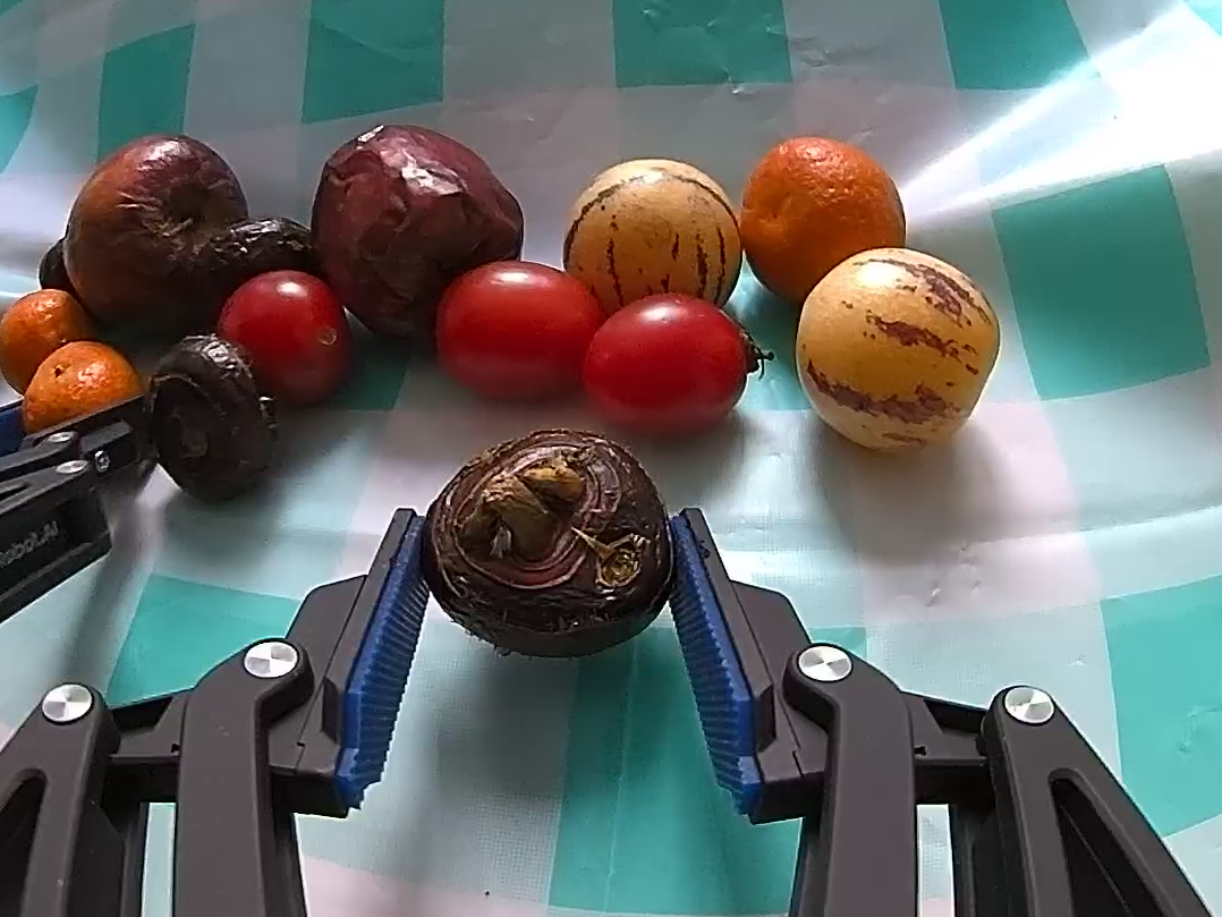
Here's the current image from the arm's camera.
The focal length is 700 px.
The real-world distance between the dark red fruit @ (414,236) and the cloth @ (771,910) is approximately sixteen centimetres.
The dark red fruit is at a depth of sixteen centimetres.
